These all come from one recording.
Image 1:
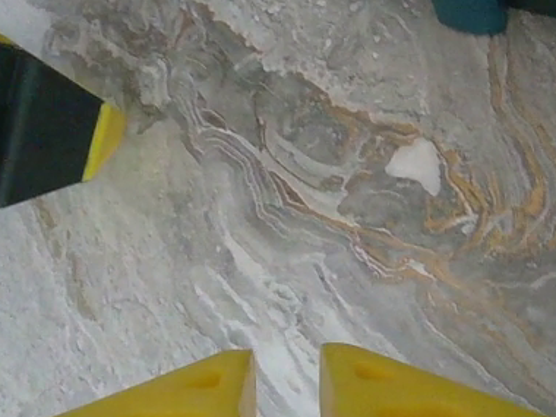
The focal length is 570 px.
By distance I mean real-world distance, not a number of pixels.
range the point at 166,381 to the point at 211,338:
16.1 centimeters
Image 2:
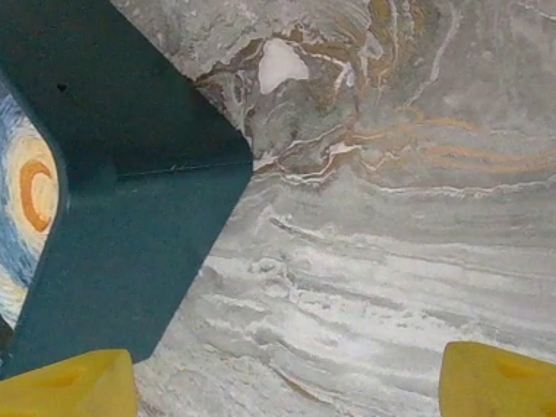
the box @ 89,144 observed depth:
15.2 centimeters
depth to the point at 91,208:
15.2 centimeters
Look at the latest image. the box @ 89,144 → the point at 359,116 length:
8.0 centimeters
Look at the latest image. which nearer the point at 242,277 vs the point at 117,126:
The point at 117,126
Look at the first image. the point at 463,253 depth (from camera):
19.7 centimeters
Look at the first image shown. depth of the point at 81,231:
28.1 centimeters
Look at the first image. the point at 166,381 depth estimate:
8.1 centimeters
